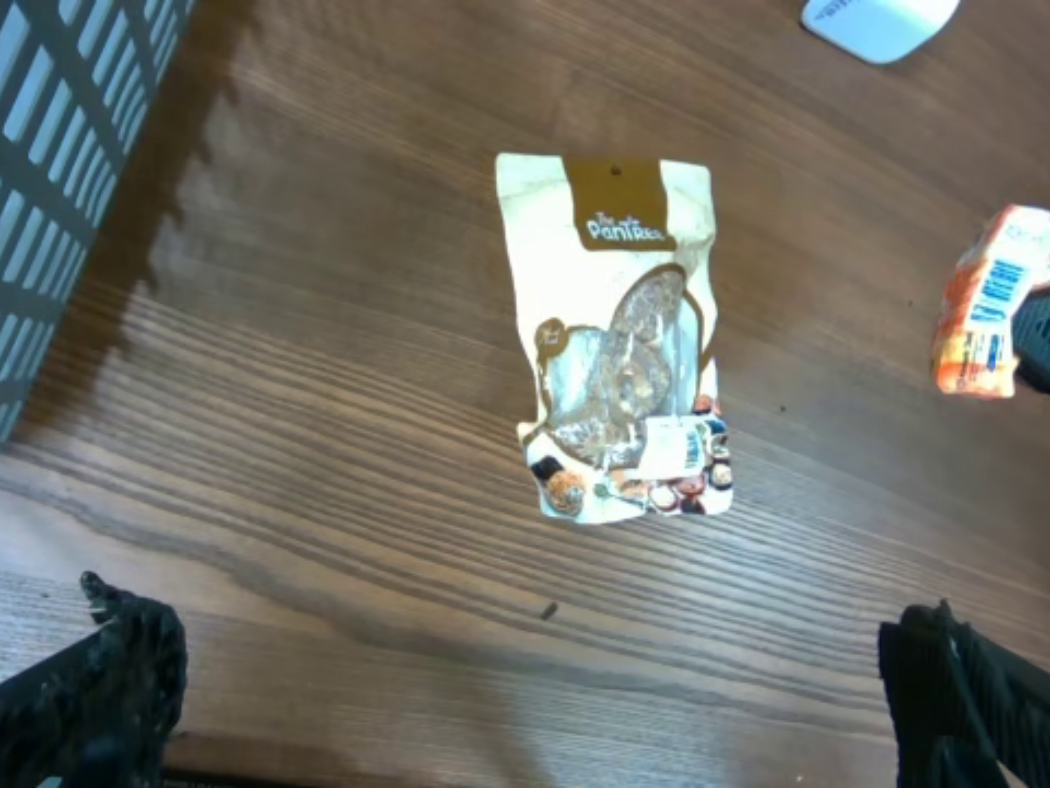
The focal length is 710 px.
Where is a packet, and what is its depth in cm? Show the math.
Location: (607, 217)
Endpoints: (602, 161), (631, 517)
Apparent size = √((631 − 602)² + (517 − 161)²) = 357 px
Real size ≈ 22.0 cm
Distance from the camera = focal length × real size / apparent size = 710 × 22.0 / 357 = 43.8 cm
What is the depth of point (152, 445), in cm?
37.0
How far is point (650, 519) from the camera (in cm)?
46.8
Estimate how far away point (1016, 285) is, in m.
0.272
